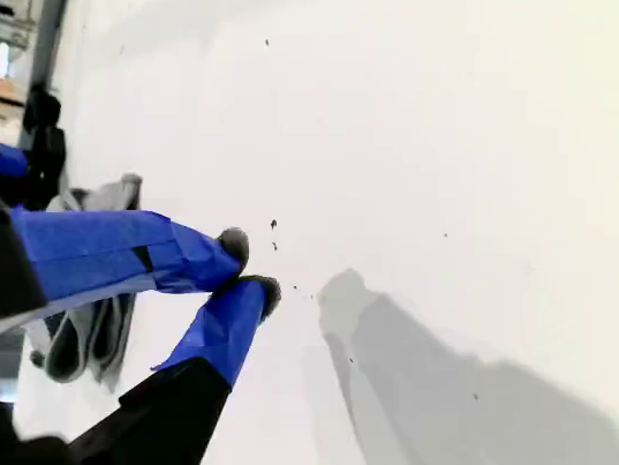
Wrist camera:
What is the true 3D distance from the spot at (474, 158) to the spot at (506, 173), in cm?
Close to 0.9 centimetres.

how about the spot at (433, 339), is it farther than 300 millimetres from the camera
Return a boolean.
false

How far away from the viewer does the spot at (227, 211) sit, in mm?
209 millimetres, roughly.

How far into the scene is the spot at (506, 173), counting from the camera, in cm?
It's roughly 11.4 centimetres from the lens.

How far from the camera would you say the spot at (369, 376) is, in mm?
I'd say 137 millimetres.

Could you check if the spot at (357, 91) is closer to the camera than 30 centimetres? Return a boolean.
true

